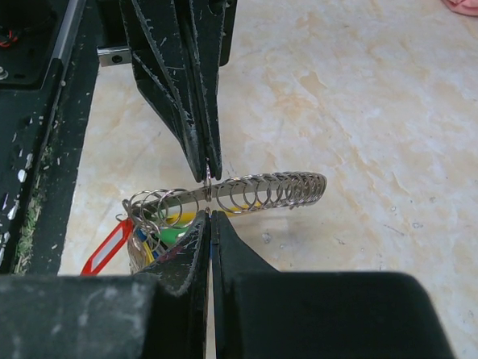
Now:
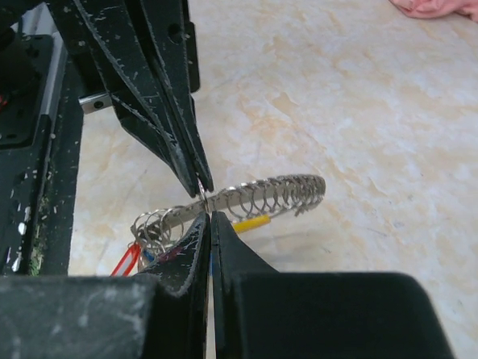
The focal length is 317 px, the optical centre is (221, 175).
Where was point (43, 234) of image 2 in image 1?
[44, 185]
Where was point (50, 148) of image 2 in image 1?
[59, 95]
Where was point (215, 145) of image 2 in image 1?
[236, 116]
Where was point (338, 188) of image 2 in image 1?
[359, 179]
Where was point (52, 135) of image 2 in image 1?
[63, 83]
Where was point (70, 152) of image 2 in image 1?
[80, 102]
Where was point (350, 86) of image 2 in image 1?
[382, 75]
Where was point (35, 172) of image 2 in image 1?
[41, 118]
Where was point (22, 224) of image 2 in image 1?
[22, 171]
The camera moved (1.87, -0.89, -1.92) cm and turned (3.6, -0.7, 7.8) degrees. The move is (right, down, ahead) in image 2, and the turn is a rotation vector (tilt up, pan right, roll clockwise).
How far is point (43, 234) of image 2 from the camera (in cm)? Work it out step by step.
In image 1: (44, 185)
Lens distortion: small
Corrected for the turn = (44, 185) rotated by (-3.6, 0.7, -7.8) degrees = (52, 229)
Disparity in x = 52 - 43 = 9 px, too small to triangulate
Depth: about 30.6 cm
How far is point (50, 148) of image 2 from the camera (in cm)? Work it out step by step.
In image 1: (59, 95)
Lens distortion: small
Corrected for the turn = (59, 95) rotated by (-3.6, 0.7, -7.8) degrees = (58, 138)
Disparity in y = 138 - 148 = -10 px
Pixels from centre = 138 - 175 = -37 px
Depth = (focal length * move down - pixels from centre * move ahead) / disparity = (317 * (-0.89) - (-37) * (-1.92)) / (-10) = (-282.13 - 71.04) / (-10) = -353.17 / (-10) = 35.3 cm
